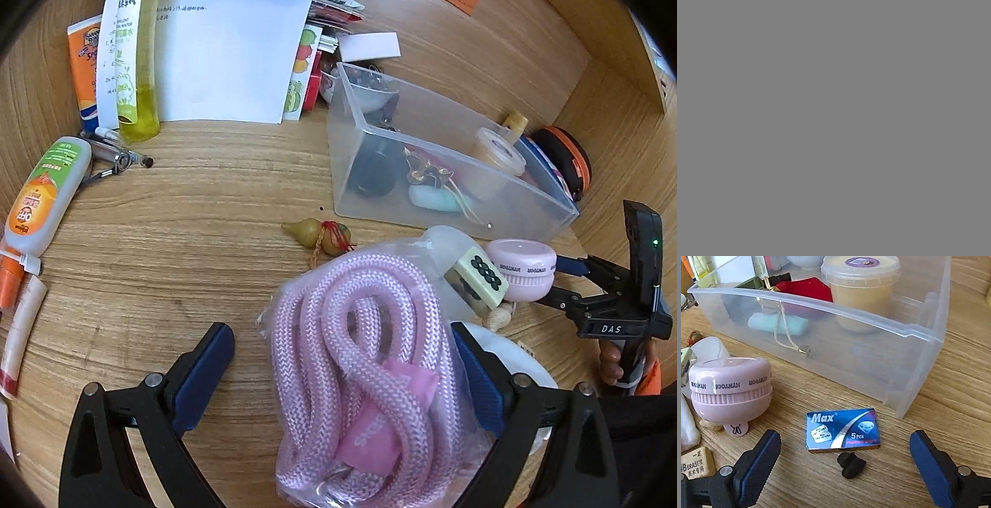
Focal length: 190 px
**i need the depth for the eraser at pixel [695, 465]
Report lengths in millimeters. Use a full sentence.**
The depth at the eraser at pixel [695, 465] is 102 mm.

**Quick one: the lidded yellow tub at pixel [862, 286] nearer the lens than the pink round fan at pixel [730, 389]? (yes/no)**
No

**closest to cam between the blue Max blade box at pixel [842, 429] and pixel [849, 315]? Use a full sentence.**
Out of the blue Max blade box at pixel [842, 429] and pixel [849, 315], closest to the camera is pixel [849, 315].

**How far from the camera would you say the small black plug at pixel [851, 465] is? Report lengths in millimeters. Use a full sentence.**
The camera is separated from the small black plug at pixel [851, 465] by 105 mm.

